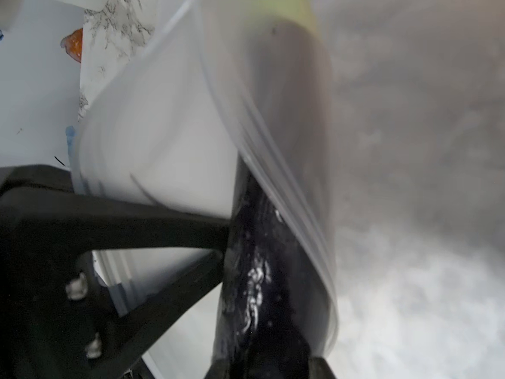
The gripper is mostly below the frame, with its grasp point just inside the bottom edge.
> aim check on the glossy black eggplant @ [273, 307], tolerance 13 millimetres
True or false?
false
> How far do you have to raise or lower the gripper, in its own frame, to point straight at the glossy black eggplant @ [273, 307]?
2.4 centimetres up.
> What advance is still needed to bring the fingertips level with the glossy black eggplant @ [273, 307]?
About 0.5 centimetres.
